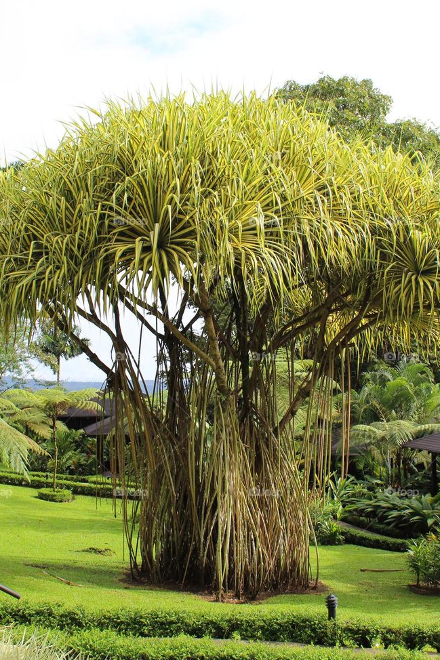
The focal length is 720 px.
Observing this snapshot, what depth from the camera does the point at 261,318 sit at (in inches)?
370

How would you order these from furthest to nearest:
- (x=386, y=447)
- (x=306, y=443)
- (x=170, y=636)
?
(x=386, y=447)
(x=306, y=443)
(x=170, y=636)

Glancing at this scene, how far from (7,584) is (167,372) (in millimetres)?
3096

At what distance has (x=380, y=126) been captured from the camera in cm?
2321

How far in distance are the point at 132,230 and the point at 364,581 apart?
6.06 metres

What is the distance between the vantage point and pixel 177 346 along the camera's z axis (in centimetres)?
924

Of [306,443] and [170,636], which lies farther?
[306,443]

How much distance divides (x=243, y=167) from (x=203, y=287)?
140 centimetres

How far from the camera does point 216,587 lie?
868cm

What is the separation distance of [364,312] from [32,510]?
10557 millimetres

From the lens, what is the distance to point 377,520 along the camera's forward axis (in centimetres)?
1650

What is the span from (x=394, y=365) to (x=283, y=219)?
20.9 m

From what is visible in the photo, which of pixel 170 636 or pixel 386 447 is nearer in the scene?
pixel 170 636

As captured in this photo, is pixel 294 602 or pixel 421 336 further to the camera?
pixel 421 336

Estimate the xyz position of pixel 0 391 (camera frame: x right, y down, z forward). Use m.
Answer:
(-8.15, 2.27, 26.90)

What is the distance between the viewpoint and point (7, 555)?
10.3 metres

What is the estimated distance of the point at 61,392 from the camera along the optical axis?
21.5 meters

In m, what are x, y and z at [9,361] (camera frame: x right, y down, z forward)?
(-7.44, 1.11, 25.63)

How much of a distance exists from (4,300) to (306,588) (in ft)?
17.1

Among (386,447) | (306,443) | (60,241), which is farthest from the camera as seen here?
(386,447)

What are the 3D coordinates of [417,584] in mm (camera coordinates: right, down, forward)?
(2656, 3425, 9834)

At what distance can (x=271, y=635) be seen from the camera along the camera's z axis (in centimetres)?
654

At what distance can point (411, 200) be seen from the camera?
8.94m
